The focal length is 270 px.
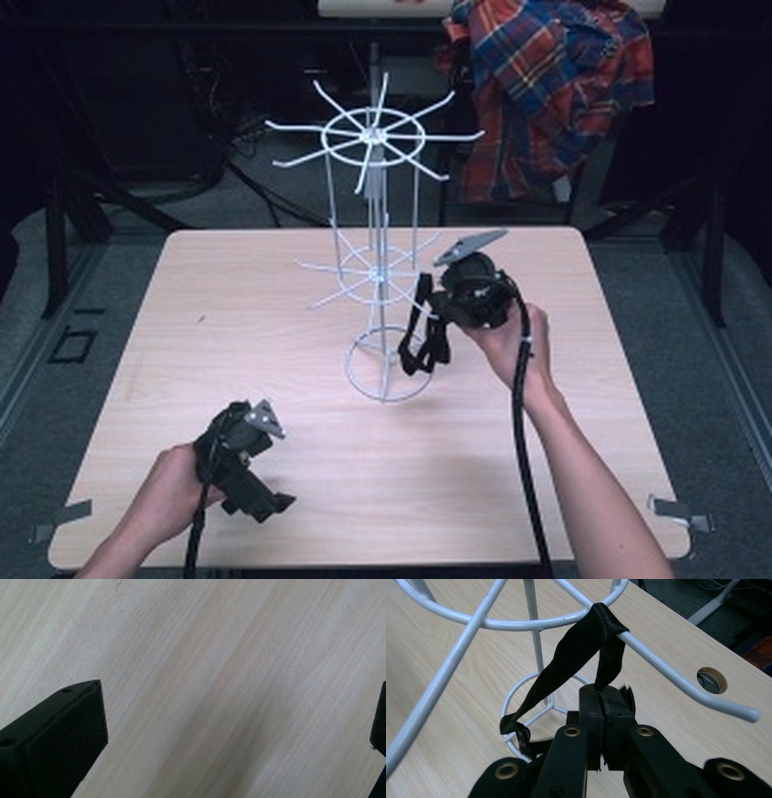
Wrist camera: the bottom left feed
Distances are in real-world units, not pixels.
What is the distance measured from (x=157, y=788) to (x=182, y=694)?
52mm

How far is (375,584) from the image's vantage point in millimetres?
151

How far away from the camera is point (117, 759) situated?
14.9 centimetres

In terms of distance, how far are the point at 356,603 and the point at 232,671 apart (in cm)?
8.4

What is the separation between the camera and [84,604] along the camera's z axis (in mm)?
156

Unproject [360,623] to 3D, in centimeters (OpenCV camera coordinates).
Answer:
(9.8, -3.8, 15.0)

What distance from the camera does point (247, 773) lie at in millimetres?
146

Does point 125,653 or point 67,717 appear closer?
point 67,717

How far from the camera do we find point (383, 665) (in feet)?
0.485

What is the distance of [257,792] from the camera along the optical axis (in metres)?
0.145

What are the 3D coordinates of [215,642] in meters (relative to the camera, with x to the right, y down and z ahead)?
(0.013, -0.025, 0.152)

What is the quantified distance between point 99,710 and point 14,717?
8.6cm

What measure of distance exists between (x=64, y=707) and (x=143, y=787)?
0.280 ft

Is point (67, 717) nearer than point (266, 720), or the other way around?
point (67, 717)

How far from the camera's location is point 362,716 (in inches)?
5.75

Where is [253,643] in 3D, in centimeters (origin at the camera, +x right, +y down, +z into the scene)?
(3.4, -2.5, 15.1)

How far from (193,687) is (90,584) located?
8.0 centimetres

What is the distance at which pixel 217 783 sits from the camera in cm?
14.6

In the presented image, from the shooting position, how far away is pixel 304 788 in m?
0.144

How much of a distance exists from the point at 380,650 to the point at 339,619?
30 millimetres

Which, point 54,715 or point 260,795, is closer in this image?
point 54,715
